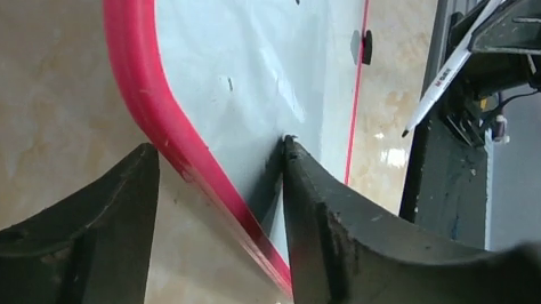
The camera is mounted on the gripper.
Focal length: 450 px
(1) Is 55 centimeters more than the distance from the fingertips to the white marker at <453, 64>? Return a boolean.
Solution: true
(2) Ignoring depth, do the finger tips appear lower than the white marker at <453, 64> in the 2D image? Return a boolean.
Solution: true
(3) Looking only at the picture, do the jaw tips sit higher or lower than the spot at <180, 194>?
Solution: higher
